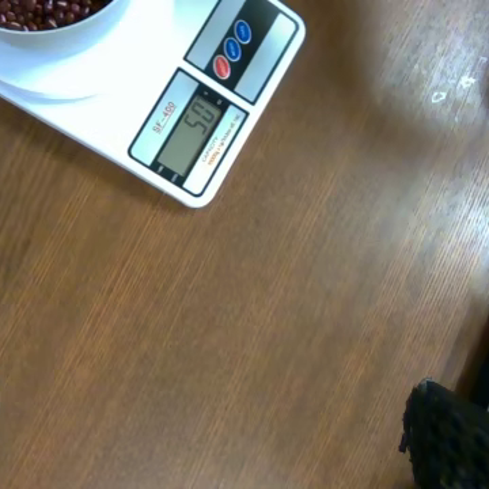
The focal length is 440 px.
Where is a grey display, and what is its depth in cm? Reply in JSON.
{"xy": [198, 121], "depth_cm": 28.9}
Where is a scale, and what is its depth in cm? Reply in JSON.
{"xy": [156, 97], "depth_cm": 28.4}
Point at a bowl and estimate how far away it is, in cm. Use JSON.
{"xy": [68, 40], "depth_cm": 23.4}
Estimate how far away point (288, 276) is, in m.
0.305
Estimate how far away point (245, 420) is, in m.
0.297
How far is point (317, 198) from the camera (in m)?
0.311
